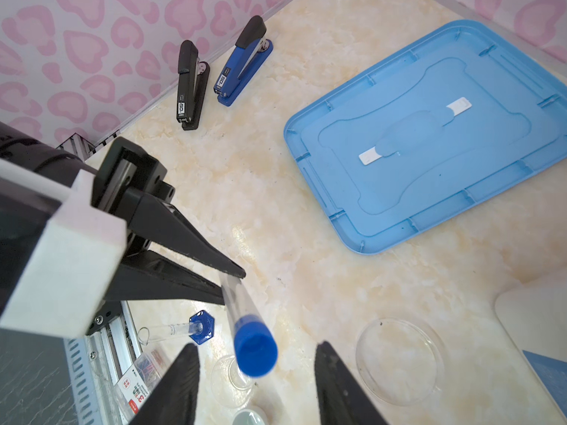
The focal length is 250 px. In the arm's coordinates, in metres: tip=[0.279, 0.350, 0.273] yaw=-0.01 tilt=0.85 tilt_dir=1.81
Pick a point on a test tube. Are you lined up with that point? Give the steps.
Test tube: at (254, 344)
Spot straight below the gripper: (251, 357)
Error right in the image ≈ 0.003 m
Error up in the image ≈ 0.005 m
Image right, in the arm's axes = (cos(yaw), sin(yaw)) = (cos(-0.01), sin(-0.01)) = (1.000, -0.010)
Image up, in the arm's axes = (-sin(yaw), cos(yaw)) = (0.010, 1.000)
Move = error right × image right + error up × image up = 0.003 × (1.000, -0.010) + 0.005 × (0.010, 1.000) = (0.003, 0.005) m
Target = tip + move = (0.279, 0.350) + (0.003, 0.005) = (0.282, 0.355) m
Length of the move = √(0.003² + 0.005²) = 0.006 m
Lined up (within 0.02 m)? 0.006 < 0.02, so yes
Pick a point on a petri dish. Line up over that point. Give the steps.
Petri dish: at (398, 354)
Spot straight below the gripper: (251, 357)
Error right in the image ≈ 0.107 m
Error up in the image ≈ -0.030 m
Image right, in the arm's axes = (cos(yaw), sin(yaw)) = (cos(-0.01), sin(-0.01)) = (1.000, -0.010)
Image up, in the arm's axes = (-sin(yaw), cos(yaw)) = (0.010, 1.000)
Move = error right × image right + error up × image up = 0.107 × (1.000, -0.010) + (-0.030) × (0.010, 1.000) = (0.107, -0.031) m
Target = tip + move = (0.279, 0.350) + (0.107, -0.031) = (0.386, 0.319) m
Length of the move = √(0.107² + (-0.031)²) = 0.111 m
Already lined up (within 0.02 m)? 0.111 ≥ 0.02, so no
